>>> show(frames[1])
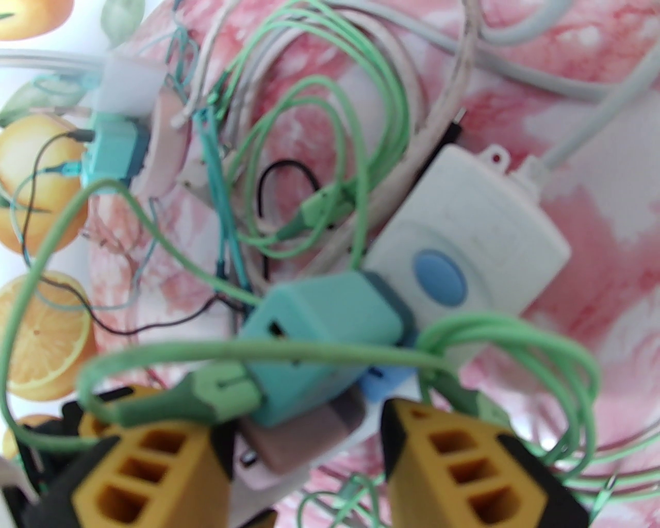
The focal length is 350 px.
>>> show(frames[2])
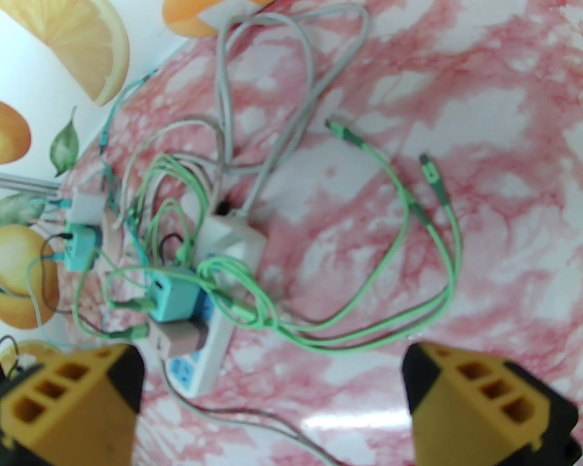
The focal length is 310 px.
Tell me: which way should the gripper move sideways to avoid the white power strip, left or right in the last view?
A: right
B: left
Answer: A
